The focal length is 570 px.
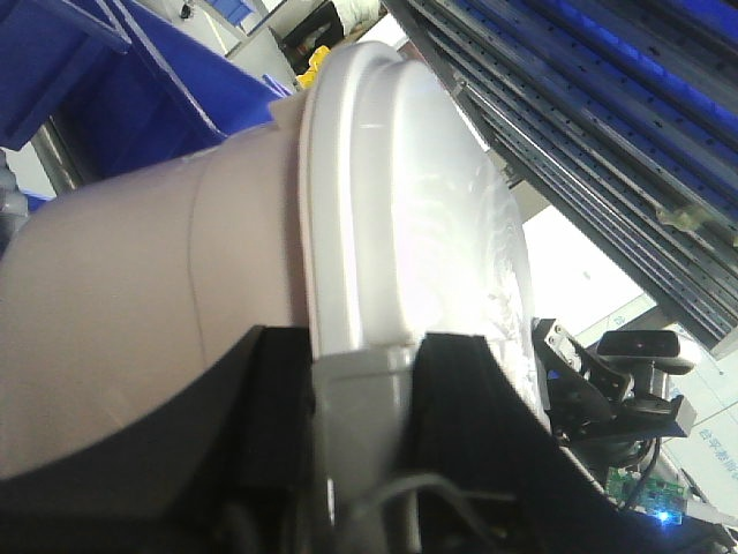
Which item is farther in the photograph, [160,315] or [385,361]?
[160,315]

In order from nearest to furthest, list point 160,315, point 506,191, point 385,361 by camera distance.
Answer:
point 385,361 < point 160,315 < point 506,191

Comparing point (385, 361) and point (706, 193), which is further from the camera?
point (706, 193)

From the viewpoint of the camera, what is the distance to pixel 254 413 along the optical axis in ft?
0.289

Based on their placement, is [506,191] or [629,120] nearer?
[506,191]

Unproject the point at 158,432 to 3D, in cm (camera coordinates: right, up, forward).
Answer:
(-2.6, -2.4, 7.7)

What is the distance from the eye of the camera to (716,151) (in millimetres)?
595

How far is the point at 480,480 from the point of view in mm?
73

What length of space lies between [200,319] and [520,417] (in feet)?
0.292

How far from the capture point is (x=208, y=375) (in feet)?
0.310

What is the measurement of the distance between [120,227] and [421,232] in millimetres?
88

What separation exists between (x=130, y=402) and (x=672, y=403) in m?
0.397

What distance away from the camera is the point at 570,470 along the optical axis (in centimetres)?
7.5

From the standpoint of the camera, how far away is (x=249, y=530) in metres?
0.071

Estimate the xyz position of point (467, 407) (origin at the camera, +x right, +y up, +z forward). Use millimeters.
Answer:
(18, -24, 88)

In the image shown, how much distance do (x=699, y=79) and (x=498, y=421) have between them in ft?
1.579

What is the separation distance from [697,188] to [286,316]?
0.695 m

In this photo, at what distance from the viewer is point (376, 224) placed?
0.392 feet

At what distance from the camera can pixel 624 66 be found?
62.9cm

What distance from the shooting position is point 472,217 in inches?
6.95

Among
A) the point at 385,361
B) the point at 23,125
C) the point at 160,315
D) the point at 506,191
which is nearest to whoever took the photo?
the point at 385,361

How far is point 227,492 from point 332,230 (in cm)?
5.9

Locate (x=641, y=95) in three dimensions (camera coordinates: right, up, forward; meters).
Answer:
(0.321, 0.173, 0.642)
